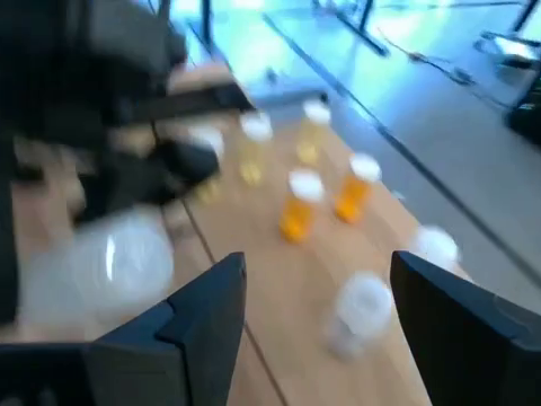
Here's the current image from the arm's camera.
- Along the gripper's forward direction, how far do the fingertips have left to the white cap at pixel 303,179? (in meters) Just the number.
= 0.173
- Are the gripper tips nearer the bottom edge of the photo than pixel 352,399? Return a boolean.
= False
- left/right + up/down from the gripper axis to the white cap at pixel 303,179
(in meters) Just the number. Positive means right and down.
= (-0.001, 0.026)
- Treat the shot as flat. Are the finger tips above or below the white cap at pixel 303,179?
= Below
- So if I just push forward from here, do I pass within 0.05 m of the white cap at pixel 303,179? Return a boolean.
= True
